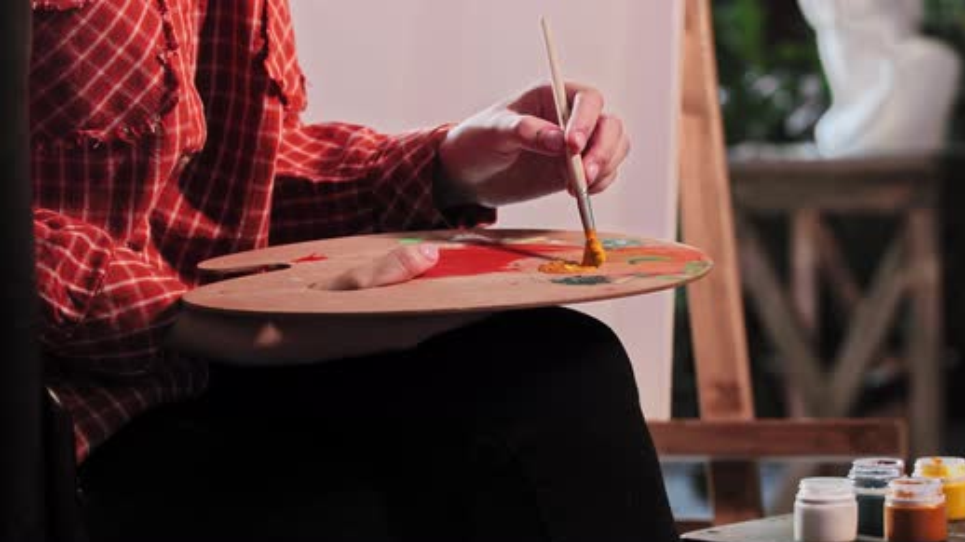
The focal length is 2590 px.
Along whichever side is longest, how long is the paint jar at <874, 490>?
[A] 0.02 m
[B] 0.03 m
[C] 0.06 m
[D] 0.04 m
Answer: C
So how far is the paint jar at <874, 490> from the white paint jar at <826, 511>?
[A] 0.05 m
[B] 0.07 m
Answer: A
the depth at the white paint jar at <826, 511>?
[A] 1.84 m
[B] 0.89 m
Answer: A
